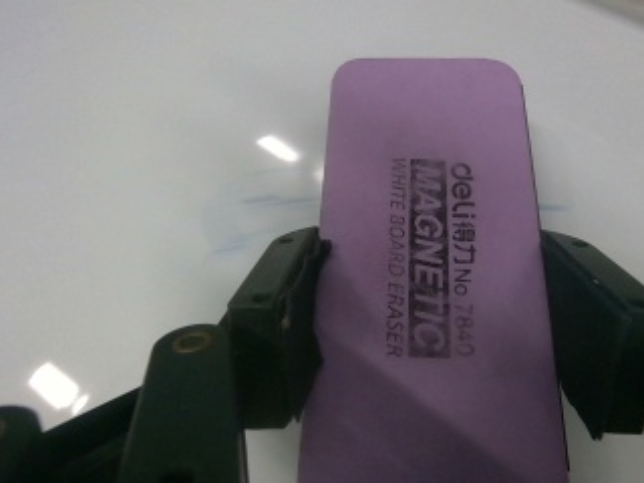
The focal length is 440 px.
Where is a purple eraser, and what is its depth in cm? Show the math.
Position in the image: (433, 407)
Edge pixels: (323, 271), (542, 271)
Size in pixels = 542 - 323 = 219 px
Physical size ≈ 4.2 cm
Distance = focal length * physical size / size in pixels = 440 * 4.2 / 219 = 8.4 cm
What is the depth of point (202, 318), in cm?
12.0
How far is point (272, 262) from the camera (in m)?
0.08
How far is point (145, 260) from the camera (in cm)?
12.7
